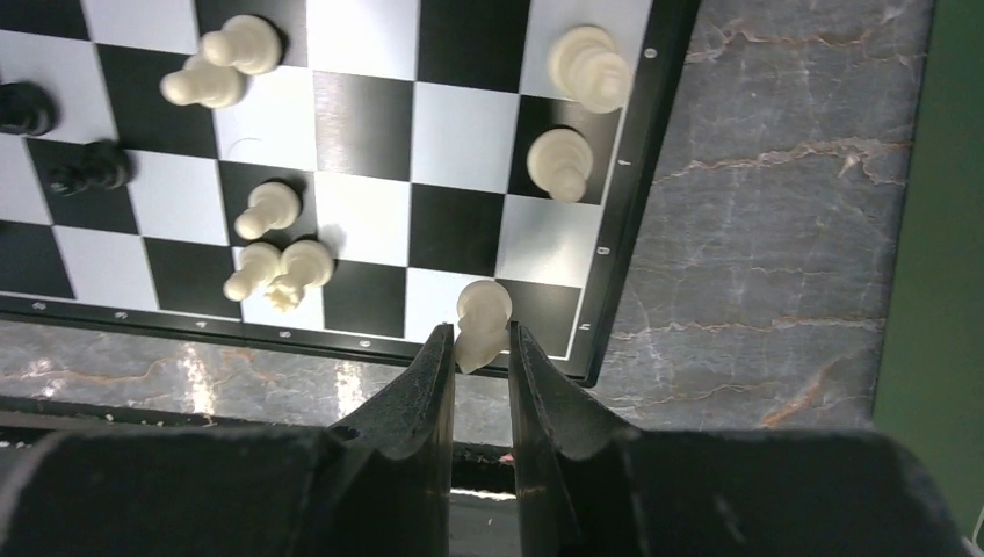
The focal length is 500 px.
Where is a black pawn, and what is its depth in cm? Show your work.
Position in the image: (29, 115)
Edges: (28, 82), (28, 135)
Size in the image = 135 − 82 = 53 px
Actual size ≈ 1.6 cm
Distance from the camera = focal length × actual size / size in the image = 500 × 1.6 / 53 = 15.1 cm
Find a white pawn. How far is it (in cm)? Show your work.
Position in the image: (244, 46)
Edges: (209, 32), (280, 54)
Size in the image = √((280 − 209)² + (54 − 32)²) = 74 px
Actual size ≈ 2.0 cm
Distance from the camera = focal length × actual size / size in the image = 500 × 2.0 / 74 = 13.5 cm
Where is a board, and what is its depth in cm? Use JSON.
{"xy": [400, 110], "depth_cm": 15.3}
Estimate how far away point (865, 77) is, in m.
0.159
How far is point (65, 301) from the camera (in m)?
0.193
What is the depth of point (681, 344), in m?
0.210
